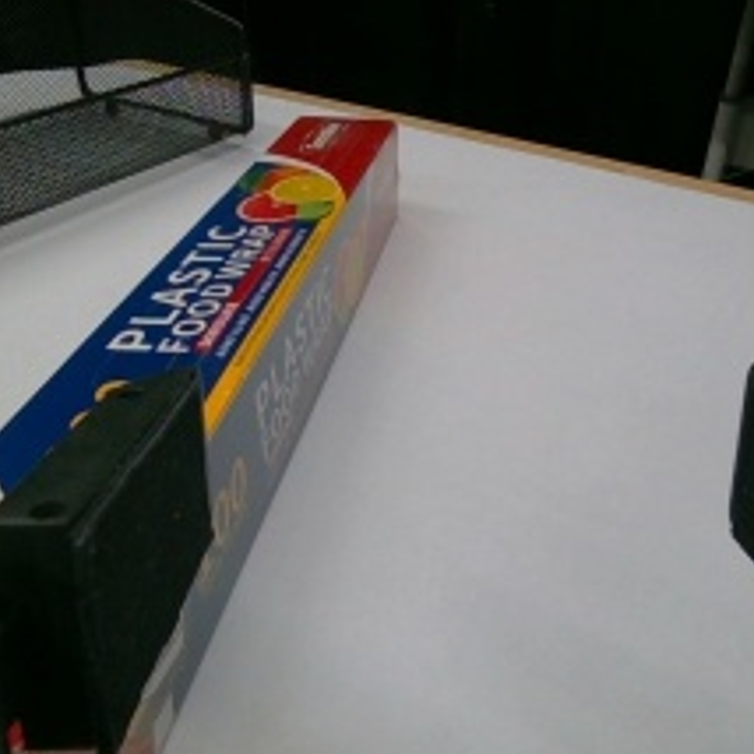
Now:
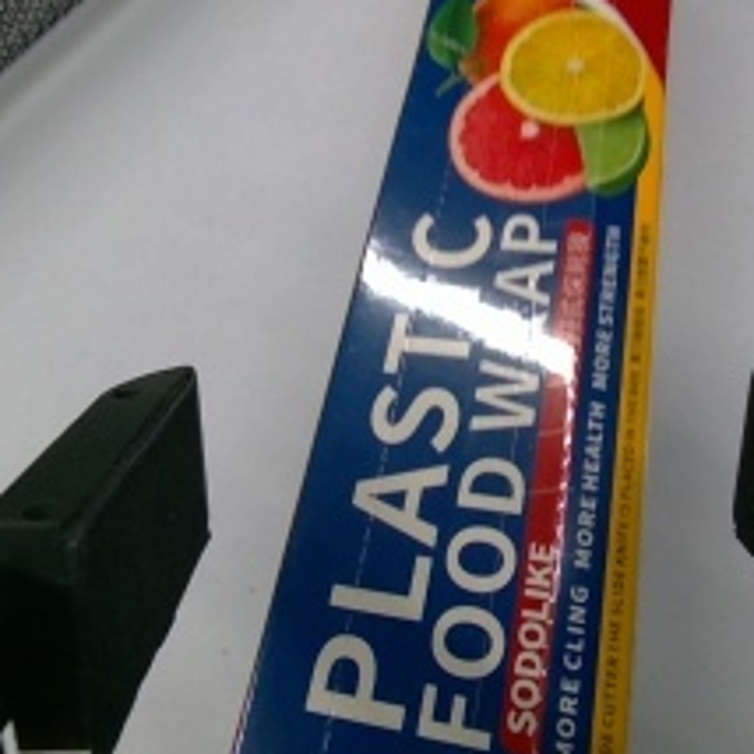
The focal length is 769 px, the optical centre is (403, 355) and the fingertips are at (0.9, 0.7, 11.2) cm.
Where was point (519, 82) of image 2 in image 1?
[277, 192]
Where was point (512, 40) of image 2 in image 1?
[279, 182]
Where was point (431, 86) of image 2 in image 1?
[235, 195]
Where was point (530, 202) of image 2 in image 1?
[267, 222]
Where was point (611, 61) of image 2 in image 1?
[323, 186]
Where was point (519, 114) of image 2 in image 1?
[273, 201]
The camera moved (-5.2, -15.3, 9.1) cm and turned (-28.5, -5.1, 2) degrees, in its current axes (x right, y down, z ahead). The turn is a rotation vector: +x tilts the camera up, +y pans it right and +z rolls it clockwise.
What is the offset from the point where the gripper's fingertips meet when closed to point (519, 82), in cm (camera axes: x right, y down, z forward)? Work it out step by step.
Same point in image 1: (277, 192)
Lens distortion: small
Without the rotation = (277, 192) rotated by (28.5, 5.1, -2) degrees = (308, -290)
Shift in y = -290 - 82 = -372 px
Pixels from centre = -290 - 355 = -645 px
Depth = (focal length × move down - pixels from centre × move ahead) / shift = (769 × (-15.3) - (-645) × 9.1) / (-372) = (-11765.7 - (-5869.5)) / (-372) = -5896.2 / (-372) = 15.8 cm
Right of the camera = (x - centre x) × depth / focal length = (519 - 403) × 15.8 / 769 = 2.4 cm
Down from the camera = (y - centre y) × depth / focal length = (82 - 355) × 15.8 / 769 = -5.6 cm
From the fingertips = (right, down, depth) - fingertips = (2.4, -5.6, 15.8) - (0.9, 0.7, 11.2) = (1.5, -6.3, 4.6) cm
Would closing now pinch that exact spot? no
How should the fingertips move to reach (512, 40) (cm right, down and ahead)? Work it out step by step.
Same point in image 1: (279, 182)
Lens distortion: small
Without the rotation = (279, 182) rotated by (28.5, 5.1, -2) degrees = (309, -306)
Shift in y = -306 - 40 = -346 px
Pixels from centre = -306 - 355 = -661 px
Depth = (focal length × move down - pixels from centre × move ahead) / shift = (769 × (-15.3) - (-661) × 9.1) / (-346) = (-11765.7 - (-6015.1)) / (-346) = -5750.6 / (-346) = 16.6 cm
Right of the camera = (x - centre x) × depth / focal length = (512 - 403) × 16.6 / 769 = 2.4 cm
Down from the camera = (y - centre y) × depth / focal length = (40 - 355) × 16.6 / 769 = -6.8 cm
From the fingertips = (right, down, depth) - fingertips = (2.4, -6.8, 16.6) - (0.9, 0.7, 11.2) = (1.5, -7.5, 5.4) cm
Would closing now pinch that exact spot? no
